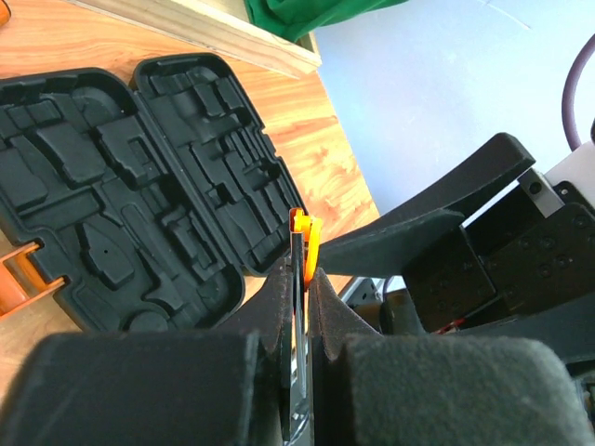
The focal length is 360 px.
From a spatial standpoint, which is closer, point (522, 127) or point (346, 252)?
point (346, 252)

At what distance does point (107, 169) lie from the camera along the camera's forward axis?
0.314m

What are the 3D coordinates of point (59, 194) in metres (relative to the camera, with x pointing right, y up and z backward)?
(-0.190, 0.025, -0.279)

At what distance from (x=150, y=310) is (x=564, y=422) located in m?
0.325

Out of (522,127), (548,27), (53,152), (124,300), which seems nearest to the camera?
(53,152)

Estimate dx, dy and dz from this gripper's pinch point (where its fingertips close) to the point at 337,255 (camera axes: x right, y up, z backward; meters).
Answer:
(0.017, 0.004, -0.029)

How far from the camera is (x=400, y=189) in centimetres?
75.8

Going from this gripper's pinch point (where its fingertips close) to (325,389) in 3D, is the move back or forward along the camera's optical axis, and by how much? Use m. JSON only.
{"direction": "back", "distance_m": 0.100}

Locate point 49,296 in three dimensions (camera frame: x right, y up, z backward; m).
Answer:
(-0.190, -0.053, -0.269)

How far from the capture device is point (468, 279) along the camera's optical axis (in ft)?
0.599

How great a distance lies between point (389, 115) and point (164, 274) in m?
0.548

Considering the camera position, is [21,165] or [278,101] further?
[278,101]

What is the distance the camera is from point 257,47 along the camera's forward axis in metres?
0.497

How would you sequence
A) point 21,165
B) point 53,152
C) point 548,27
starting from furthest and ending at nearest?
point 548,27 → point 53,152 → point 21,165

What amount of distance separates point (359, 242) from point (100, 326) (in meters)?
0.204

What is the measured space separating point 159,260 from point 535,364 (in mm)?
340

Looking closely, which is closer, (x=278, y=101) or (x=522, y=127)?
(x=278, y=101)

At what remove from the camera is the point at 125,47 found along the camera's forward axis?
37.5 centimetres

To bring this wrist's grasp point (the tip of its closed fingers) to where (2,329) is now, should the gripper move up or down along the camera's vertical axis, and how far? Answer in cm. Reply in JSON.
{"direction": "down", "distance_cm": 5.2}

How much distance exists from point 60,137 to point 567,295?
337 millimetres

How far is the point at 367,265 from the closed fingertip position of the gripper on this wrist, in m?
0.057

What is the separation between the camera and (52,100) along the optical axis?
298 millimetres

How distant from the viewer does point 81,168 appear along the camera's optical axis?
28.4 cm

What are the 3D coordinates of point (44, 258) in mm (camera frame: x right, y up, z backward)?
(-176, -22, -244)

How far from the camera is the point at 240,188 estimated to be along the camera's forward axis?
41.9 centimetres

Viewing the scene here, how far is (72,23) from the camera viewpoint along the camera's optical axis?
13.26 inches

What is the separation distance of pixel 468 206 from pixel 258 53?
1.433 ft
